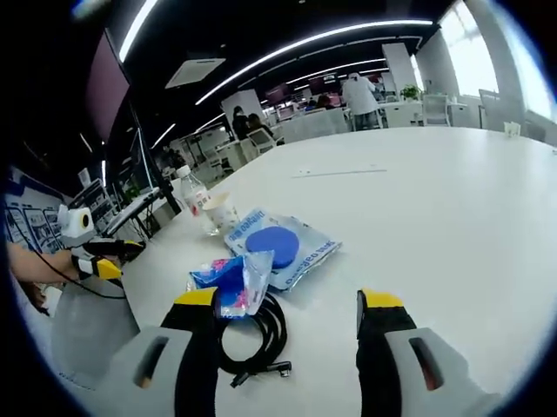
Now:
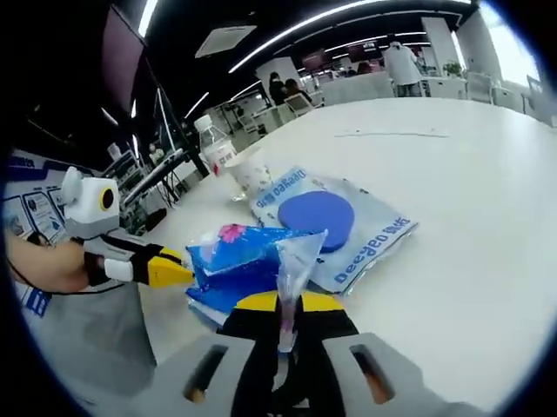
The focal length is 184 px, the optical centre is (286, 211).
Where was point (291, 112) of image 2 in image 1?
[253, 146]
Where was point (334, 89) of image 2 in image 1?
[294, 124]
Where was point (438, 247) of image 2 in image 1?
[358, 257]
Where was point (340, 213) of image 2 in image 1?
[289, 241]
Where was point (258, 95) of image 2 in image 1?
[222, 128]
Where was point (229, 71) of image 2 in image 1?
[196, 103]
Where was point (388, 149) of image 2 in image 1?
[330, 188]
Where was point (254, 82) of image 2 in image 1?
[219, 114]
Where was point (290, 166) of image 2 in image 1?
[252, 207]
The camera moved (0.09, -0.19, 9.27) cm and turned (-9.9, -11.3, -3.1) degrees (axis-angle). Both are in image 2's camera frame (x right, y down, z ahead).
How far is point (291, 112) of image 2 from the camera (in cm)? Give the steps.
Same point in image 1: (253, 146)
Lens distortion: too large to triangulate
Depth by eye ≈ 320.1 cm
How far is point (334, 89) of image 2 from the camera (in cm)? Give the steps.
Same point in image 1: (294, 124)
Lens distortion: too large to triangulate
Depth by eye ≈ 93.7 cm
